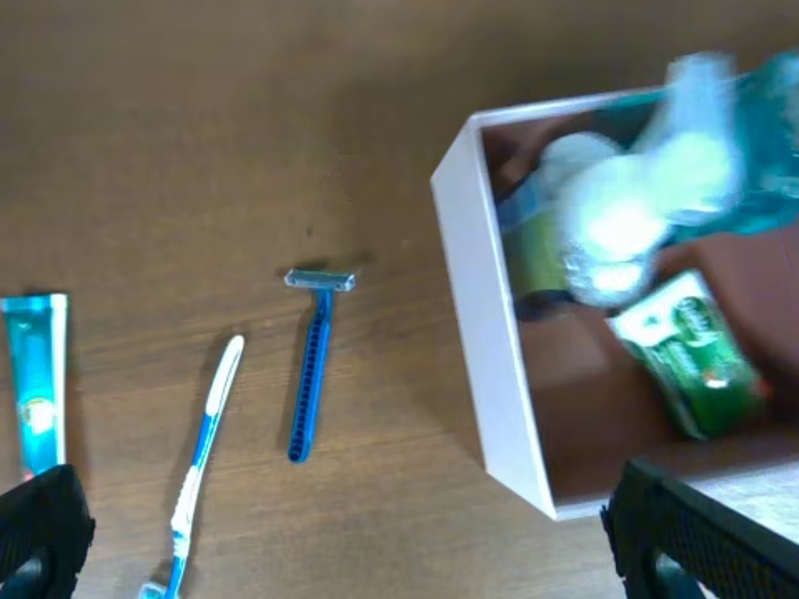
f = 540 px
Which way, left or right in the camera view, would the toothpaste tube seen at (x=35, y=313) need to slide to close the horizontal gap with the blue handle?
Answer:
right
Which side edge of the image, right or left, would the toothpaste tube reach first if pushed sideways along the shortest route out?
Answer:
left
